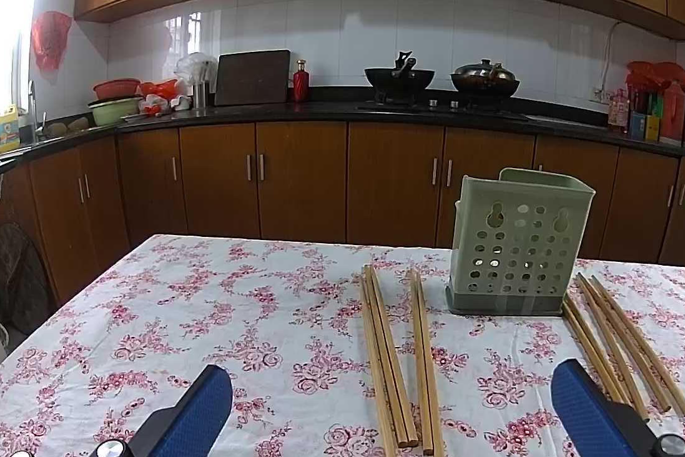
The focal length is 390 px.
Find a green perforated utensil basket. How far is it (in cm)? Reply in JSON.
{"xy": [519, 223], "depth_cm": 34.4}
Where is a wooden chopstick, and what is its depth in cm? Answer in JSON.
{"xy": [367, 316], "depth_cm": 36.6}
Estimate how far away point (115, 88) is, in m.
1.525
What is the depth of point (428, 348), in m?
0.323
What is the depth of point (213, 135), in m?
1.406
